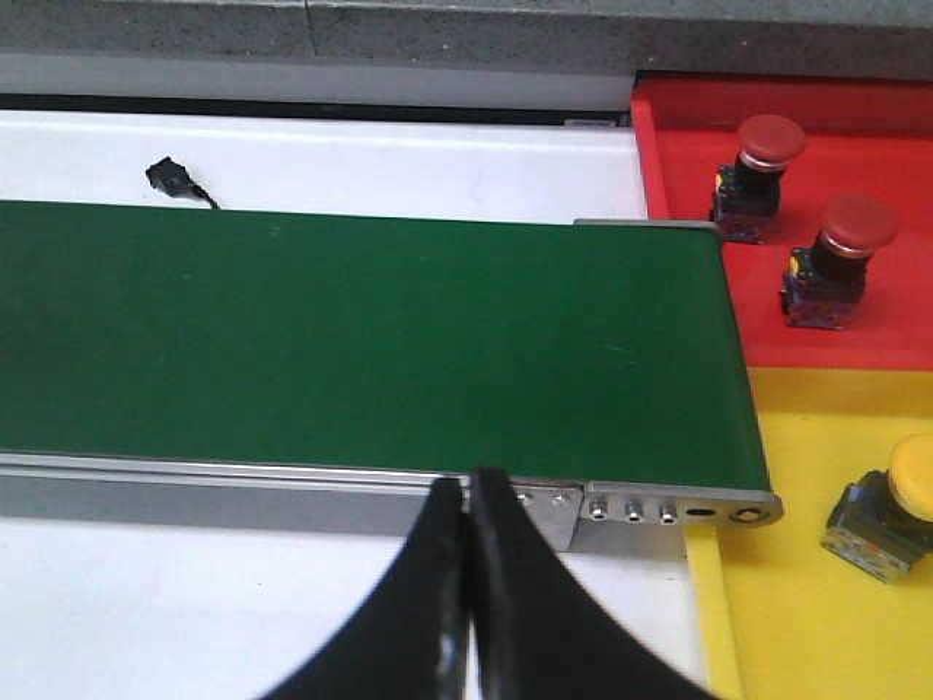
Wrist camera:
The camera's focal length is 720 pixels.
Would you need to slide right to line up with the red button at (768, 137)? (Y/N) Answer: Y
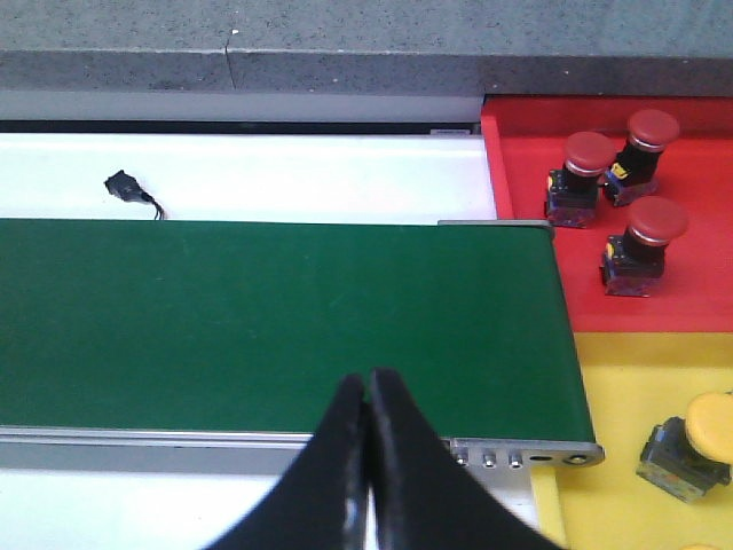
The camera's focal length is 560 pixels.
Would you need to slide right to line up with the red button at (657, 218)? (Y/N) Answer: Y
